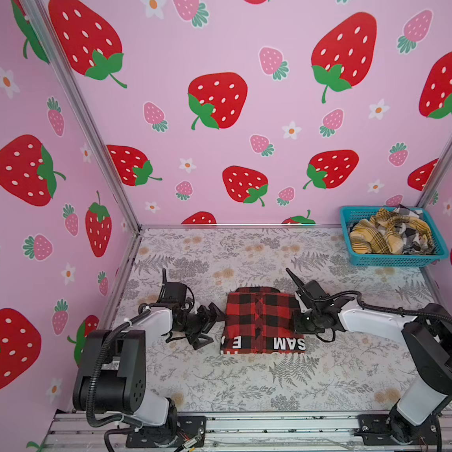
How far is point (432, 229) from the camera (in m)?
1.079
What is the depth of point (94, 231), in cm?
95.9
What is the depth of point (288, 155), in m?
1.019
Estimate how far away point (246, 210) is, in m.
1.209
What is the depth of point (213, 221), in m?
1.249
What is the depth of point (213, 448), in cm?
73.0
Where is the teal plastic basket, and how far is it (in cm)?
(376, 237), 105.8 cm
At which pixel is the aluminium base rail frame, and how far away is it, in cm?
(224, 431), 76.5 cm
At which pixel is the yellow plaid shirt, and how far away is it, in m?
(379, 234), 1.059 m
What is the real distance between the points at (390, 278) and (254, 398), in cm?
65.0
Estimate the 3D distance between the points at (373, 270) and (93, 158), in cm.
107.3
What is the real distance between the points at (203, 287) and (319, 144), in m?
0.651
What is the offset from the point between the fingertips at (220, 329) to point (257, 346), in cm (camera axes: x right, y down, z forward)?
11.7, 3.9, -4.9
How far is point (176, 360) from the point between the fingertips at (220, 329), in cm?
16.1
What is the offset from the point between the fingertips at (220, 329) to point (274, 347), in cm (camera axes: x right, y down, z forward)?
16.7, 4.1, -4.8
